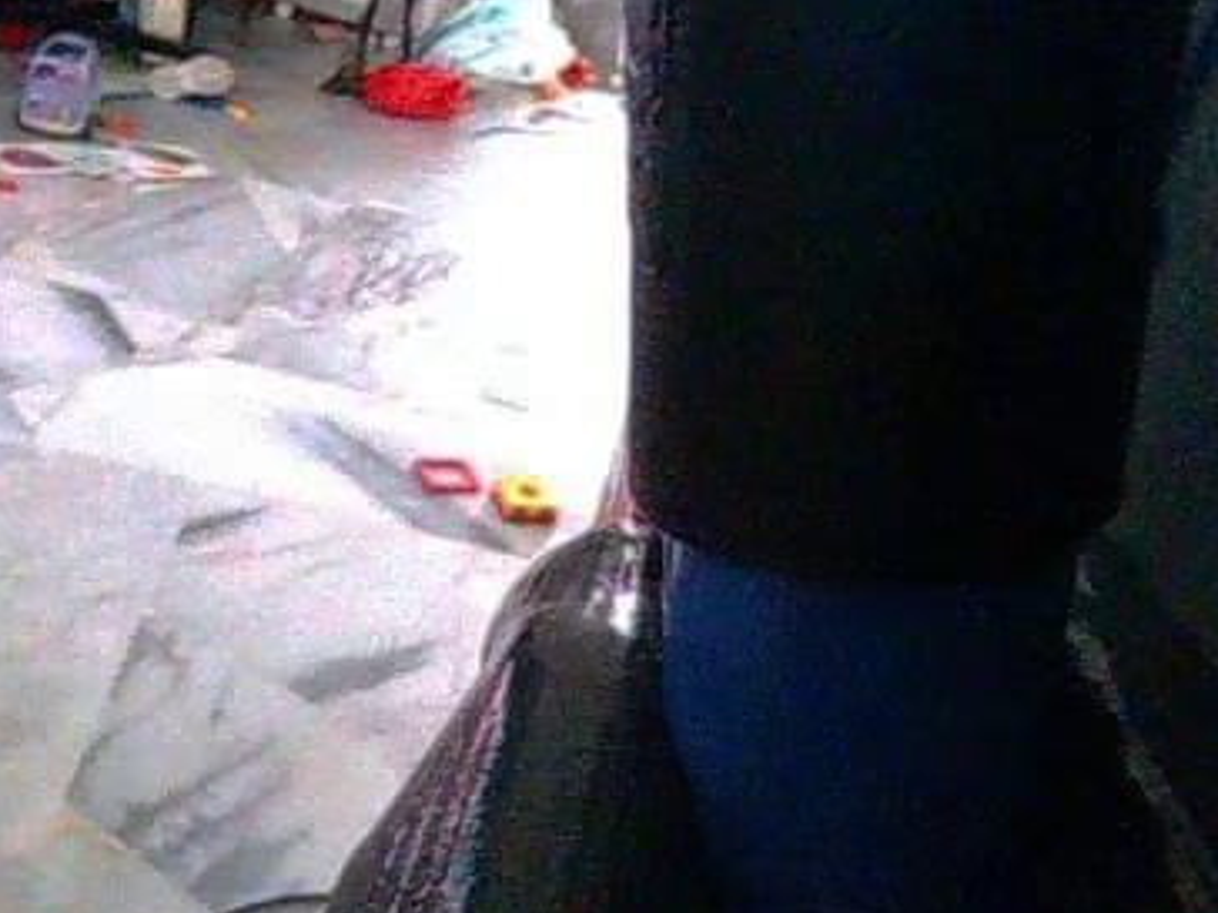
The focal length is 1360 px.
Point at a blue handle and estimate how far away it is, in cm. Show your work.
Position in the image: (875, 767)
Edges: (697, 803), (1028, 825)
Size in pixels = sqrt((1028 - 697)^2 + (825 - 803)^2) = 332 px
True size: about 1.6 cm
Depth = focal length * true size / size in pixels = 1360 * 1.6 / 332 = 6.6 cm
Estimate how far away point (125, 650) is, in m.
1.131
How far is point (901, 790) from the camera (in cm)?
6.5
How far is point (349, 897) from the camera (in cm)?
6.5
